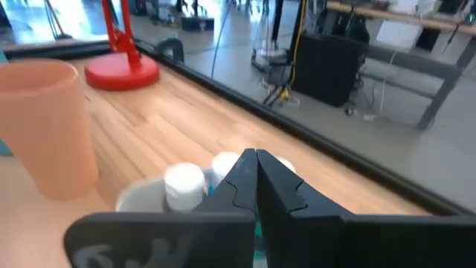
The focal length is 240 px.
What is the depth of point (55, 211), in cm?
24.8
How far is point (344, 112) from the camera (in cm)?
225.3
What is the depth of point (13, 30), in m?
3.191
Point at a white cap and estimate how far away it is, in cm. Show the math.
Pixel: (184, 179)
Endpoints: (165, 187), (203, 187)
Apparent size = 203 - 165 = 38 px
Physical size ≈ 2.5 cm
Depth = focal length × physical size / apparent size = 240 × 2.5 / 38 = 15.8 cm
